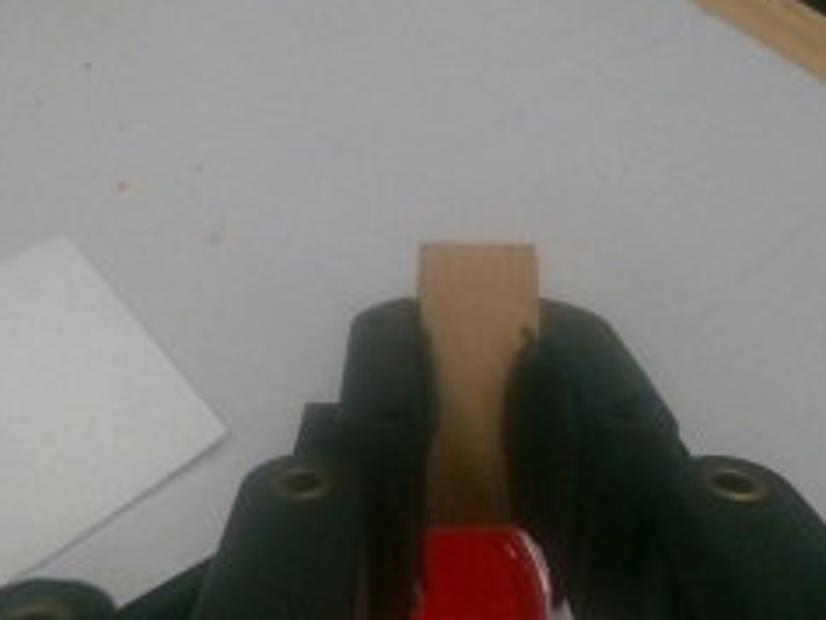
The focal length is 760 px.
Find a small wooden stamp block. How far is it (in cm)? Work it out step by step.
Location: (477, 320)
Edge pixels: (479, 246), (479, 523)
Size in pixels = 523 - 246 = 277 px
Actual size ~ 3.9 cm
Depth = focal length * actual size / size in pixels = 760 * 3.9 / 277 = 10.7 cm
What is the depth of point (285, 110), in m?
0.320
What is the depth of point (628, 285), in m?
0.286
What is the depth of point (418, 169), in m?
0.308
